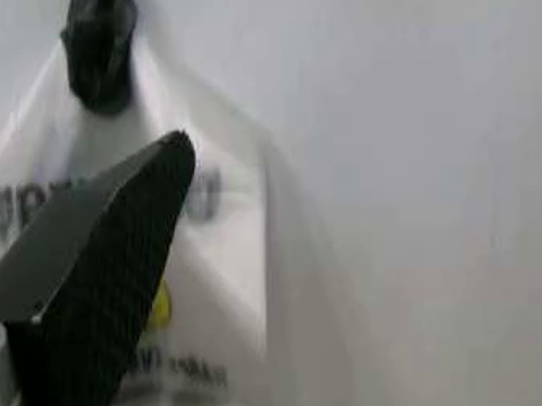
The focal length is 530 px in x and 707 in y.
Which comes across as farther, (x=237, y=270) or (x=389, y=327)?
(x=389, y=327)

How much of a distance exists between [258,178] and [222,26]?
0.118 meters

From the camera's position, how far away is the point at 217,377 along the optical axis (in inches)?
21.02

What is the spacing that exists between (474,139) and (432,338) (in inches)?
6.83

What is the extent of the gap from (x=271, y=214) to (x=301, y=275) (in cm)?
6.0

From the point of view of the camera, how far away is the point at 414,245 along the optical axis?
1.845 ft

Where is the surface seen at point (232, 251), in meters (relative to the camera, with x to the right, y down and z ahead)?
(-0.034, 0.033, 0.506)

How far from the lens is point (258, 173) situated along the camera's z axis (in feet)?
1.700

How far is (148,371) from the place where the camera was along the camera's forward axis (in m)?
0.590

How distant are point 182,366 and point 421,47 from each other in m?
0.342

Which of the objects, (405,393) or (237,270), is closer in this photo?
(237,270)

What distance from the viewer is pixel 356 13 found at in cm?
51.7

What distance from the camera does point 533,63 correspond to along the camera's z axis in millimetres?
522

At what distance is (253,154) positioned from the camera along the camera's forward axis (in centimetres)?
52.3

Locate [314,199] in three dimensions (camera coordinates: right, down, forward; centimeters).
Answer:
(4.6, -0.3, 55.5)

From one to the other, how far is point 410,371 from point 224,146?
281 mm

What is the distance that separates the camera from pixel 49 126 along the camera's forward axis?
527 millimetres

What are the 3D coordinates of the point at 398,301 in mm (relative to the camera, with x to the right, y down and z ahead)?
(140, 81, 575)

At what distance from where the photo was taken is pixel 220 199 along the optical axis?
0.508m

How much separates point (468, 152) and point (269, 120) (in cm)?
21.3

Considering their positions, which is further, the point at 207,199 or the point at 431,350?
the point at 431,350
